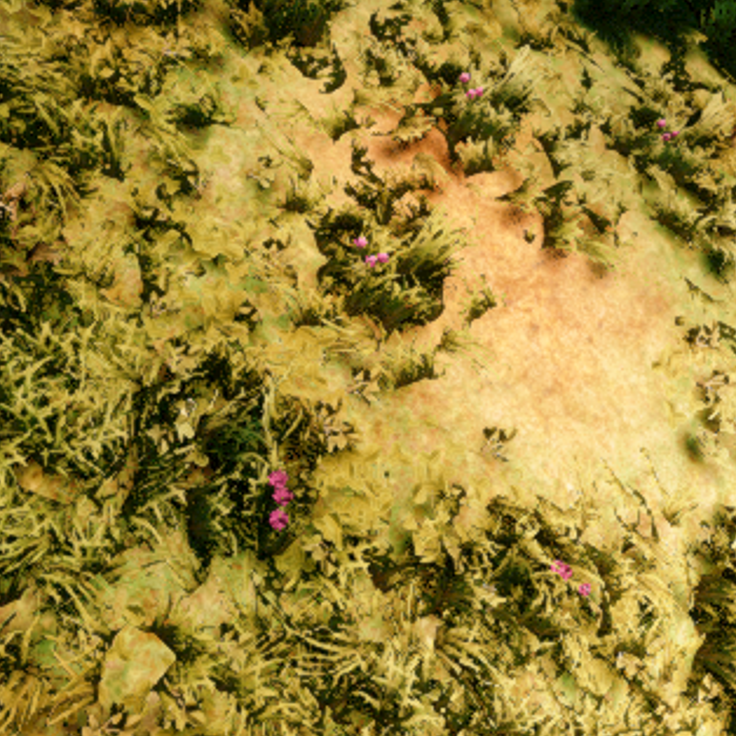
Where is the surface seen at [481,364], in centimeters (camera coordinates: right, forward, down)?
(47, 335, -3)

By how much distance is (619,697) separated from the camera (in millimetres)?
3310

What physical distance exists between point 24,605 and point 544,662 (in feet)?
6.53

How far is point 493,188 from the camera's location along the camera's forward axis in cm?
372

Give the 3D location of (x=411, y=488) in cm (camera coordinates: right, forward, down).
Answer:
(15, 306, 47)

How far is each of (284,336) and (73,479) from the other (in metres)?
0.97

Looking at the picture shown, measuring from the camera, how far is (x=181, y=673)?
2.48 m

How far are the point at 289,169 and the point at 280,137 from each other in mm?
154

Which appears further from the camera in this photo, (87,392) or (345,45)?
(345,45)

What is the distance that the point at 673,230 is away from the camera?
409 cm

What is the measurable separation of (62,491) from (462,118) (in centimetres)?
247

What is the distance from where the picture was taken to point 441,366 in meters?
3.25

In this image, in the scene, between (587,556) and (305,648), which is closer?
(305,648)

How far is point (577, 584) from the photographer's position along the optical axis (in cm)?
316

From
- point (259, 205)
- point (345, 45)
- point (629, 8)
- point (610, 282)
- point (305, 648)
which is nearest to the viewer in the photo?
point (305, 648)

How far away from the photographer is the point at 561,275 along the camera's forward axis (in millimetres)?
3733

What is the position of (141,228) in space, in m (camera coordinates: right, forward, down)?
(-0.89, 2.82, -0.55)

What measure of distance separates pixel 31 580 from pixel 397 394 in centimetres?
154

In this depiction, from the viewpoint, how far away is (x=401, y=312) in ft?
10.1

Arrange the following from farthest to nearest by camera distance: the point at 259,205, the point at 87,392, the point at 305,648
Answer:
1. the point at 259,205
2. the point at 305,648
3. the point at 87,392

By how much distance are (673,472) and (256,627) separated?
2.13 metres

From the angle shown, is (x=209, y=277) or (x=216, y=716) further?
(x=209, y=277)

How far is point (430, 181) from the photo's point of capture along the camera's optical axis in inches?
139
